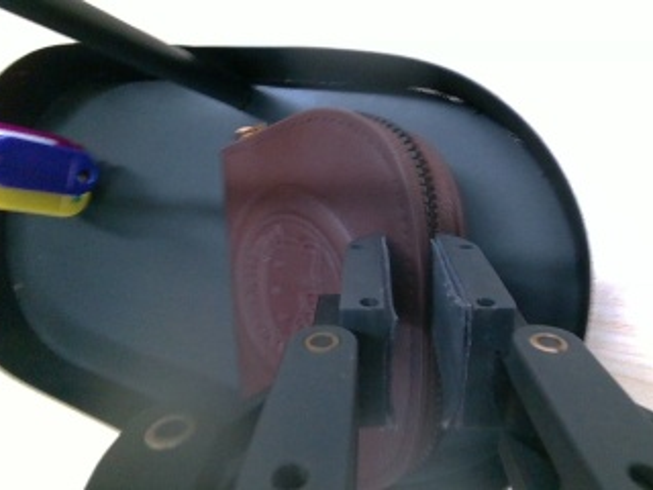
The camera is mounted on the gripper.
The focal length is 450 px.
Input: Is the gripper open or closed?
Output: The gripper is open.
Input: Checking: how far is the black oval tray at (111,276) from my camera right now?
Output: ~228 millimeters.
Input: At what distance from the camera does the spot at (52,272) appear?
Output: ~248 millimeters.
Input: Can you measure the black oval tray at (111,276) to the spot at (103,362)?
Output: ~43 millimeters.
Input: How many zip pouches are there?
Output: Just one
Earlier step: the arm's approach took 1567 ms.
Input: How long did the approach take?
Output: 1567 ms
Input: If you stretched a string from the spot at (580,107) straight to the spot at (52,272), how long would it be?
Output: ~261 millimeters.
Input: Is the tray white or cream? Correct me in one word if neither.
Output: Black
